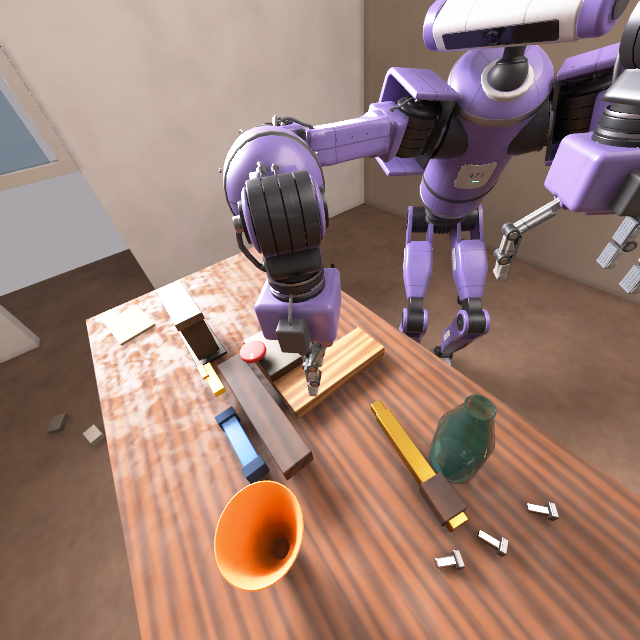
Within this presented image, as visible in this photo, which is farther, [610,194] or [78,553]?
[78,553]

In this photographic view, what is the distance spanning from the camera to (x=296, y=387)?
1.760 feet

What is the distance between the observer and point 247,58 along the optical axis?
1827mm

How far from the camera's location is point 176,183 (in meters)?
1.94

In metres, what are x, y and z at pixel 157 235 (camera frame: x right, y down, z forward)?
(-1.150, -0.598, 2.036)

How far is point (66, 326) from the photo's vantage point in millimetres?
2076

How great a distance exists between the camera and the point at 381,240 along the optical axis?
246.2 cm

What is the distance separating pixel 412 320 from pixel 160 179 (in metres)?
1.85

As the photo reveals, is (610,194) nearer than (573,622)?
Yes

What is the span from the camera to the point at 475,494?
0.41m

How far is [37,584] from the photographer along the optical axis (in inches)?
40.12

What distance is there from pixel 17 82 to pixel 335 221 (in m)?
2.15

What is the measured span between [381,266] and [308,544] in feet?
6.53

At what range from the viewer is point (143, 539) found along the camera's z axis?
415mm

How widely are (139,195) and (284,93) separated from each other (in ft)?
4.07

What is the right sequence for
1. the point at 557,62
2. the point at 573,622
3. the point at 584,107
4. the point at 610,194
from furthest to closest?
the point at 557,62 > the point at 584,107 > the point at 573,622 > the point at 610,194

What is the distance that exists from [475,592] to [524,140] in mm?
858

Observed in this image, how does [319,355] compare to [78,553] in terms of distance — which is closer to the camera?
[319,355]

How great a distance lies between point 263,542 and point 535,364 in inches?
61.72

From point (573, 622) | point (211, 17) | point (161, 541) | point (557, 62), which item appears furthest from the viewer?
point (211, 17)

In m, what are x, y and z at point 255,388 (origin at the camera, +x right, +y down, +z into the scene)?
(-0.114, 0.121, 0.509)

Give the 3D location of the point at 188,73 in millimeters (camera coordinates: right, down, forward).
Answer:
(-776, -1454, 1696)

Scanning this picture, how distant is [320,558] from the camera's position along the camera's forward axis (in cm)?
37.8
